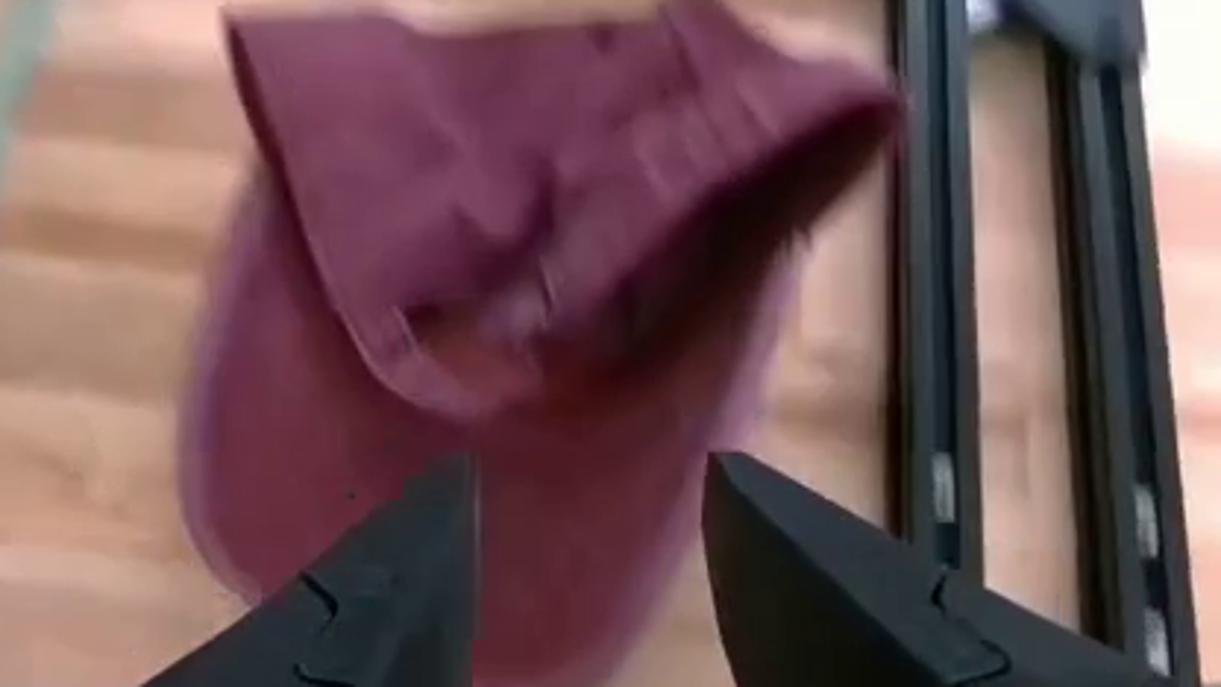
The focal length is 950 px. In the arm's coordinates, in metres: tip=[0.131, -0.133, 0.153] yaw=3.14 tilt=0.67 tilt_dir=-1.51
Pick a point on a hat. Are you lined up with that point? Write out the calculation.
Hat: at (512, 297)
Where the gripper would land, going straight down: (585, 564)
Error right in the image ≈ -0.019 m
Error up in the image ≈ 0.077 m
Image right, in the arm's axes = (cos(yaw), sin(yaw)) = (cos(3.14), sin(3.14)) = (-1.000, 0.002)
Image up, in the arm's axes = (-sin(yaw), cos(yaw)) = (-0.002, -1.000)
Move = error right * image right + error up * image up = -0.019 * (-1.000, 0.002) + 0.077 * (-0.002, -1.000) = (0.019, -0.077) m
New position = tip + move = (0.131, -0.133) + (0.019, -0.077) = (0.150, -0.210) m
Length of the move = sqrt(0.019^2 + (-0.077)^2) = 0.079 m
Lined up (within 0.02 m)? 0.079 >= 0.02, so no
